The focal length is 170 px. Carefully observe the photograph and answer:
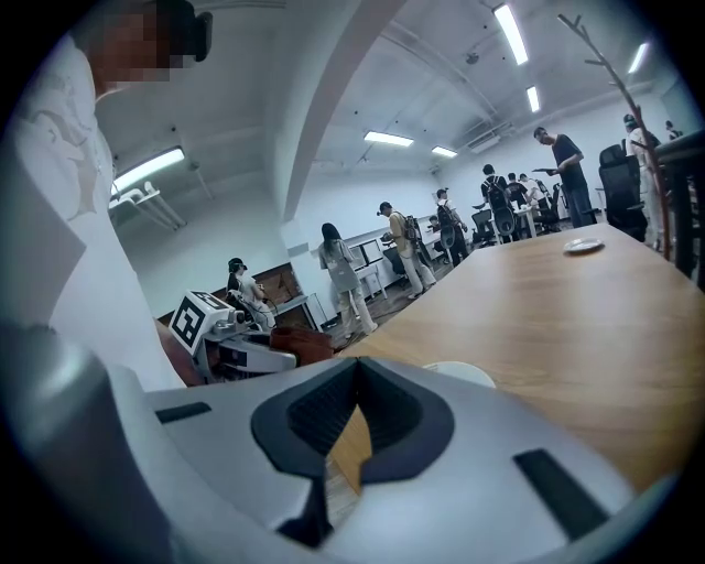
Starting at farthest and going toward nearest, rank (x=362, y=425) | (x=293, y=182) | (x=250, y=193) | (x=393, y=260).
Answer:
(x=393, y=260), (x=250, y=193), (x=293, y=182), (x=362, y=425)

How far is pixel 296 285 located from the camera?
9.160 feet

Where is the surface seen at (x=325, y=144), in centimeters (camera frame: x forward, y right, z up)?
(237.9, -53.1, 231.3)

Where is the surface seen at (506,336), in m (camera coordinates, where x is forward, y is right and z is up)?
(0.236, 0.275, -0.105)

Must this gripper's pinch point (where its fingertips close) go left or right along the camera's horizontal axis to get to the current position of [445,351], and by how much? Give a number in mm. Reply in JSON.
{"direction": "right", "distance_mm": 178}

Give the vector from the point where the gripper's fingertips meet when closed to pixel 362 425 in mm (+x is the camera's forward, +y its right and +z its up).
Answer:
(94, 17, -164)

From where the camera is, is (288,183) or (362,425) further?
(288,183)

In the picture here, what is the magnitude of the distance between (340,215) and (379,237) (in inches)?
39.35

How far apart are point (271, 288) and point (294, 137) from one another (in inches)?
86.02

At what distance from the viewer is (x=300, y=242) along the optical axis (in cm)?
269.7

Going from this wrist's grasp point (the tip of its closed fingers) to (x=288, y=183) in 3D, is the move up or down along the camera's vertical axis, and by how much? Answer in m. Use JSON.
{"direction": "up", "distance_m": 1.133}

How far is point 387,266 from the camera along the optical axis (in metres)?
3.755

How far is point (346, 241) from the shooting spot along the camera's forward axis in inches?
129.34

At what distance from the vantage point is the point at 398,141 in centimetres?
254.0

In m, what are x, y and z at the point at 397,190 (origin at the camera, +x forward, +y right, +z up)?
(4.041, 1.074, 2.375)

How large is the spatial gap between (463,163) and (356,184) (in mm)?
3680

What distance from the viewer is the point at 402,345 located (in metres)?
0.371

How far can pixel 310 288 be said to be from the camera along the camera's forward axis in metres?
2.826

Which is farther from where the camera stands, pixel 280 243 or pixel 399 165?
pixel 399 165

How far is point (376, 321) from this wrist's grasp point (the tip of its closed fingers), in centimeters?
246.4

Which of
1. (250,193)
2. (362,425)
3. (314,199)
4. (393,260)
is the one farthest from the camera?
(393,260)

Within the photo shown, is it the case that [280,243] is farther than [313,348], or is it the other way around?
[280,243]

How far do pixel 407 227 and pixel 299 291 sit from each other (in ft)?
6.875

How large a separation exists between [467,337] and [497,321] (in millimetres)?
80

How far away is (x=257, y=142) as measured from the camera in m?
1.835

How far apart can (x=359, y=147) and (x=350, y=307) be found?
298.7 centimetres

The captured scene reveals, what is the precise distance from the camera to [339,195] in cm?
326.2
